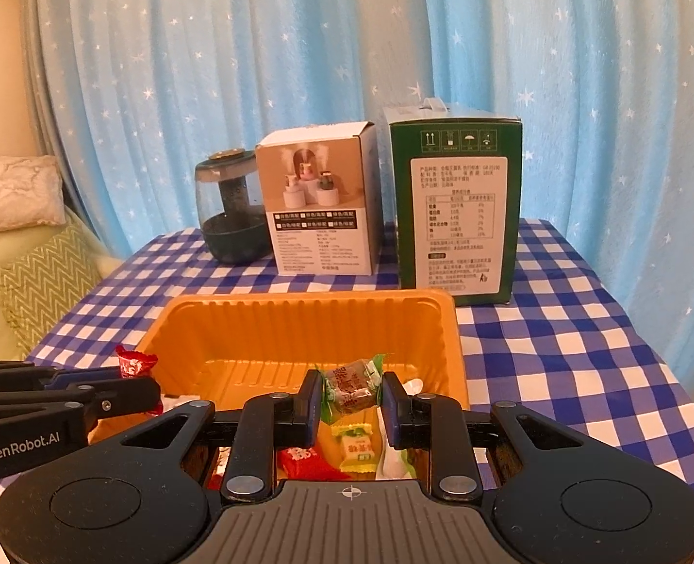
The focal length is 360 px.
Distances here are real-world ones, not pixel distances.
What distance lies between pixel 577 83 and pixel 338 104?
481 mm

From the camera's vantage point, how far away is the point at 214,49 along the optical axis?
0.673 meters

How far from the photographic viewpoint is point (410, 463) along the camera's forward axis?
21.9 centimetres

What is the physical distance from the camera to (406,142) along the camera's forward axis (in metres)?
0.311

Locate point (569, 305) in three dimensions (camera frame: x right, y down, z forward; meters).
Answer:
(0.261, 0.025, 0.370)

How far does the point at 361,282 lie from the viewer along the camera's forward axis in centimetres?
46.9

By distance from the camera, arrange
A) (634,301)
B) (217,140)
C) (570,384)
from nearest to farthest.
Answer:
(570,384) → (634,301) → (217,140)

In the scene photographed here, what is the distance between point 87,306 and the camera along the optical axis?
0.494 m

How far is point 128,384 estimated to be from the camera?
0.507ft

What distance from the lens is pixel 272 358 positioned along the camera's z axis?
0.346 m

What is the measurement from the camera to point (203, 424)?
0.077m

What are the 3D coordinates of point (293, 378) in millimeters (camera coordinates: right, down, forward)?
(-49, 89, 327)

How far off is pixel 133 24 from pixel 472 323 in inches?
42.79

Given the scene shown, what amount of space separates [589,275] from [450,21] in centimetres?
50.7

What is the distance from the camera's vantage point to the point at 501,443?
7.5 centimetres

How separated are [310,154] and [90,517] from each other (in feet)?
1.373

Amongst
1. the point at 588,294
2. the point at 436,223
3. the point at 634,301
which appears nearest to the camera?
the point at 436,223

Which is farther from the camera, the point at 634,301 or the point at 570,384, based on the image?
the point at 634,301

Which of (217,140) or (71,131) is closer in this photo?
(217,140)

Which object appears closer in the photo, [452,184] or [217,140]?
[452,184]

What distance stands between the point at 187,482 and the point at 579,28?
0.744m

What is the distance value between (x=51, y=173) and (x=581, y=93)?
64.57 inches

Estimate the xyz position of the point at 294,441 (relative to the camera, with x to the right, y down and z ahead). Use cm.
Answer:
(-1.4, 4.1, 8.8)
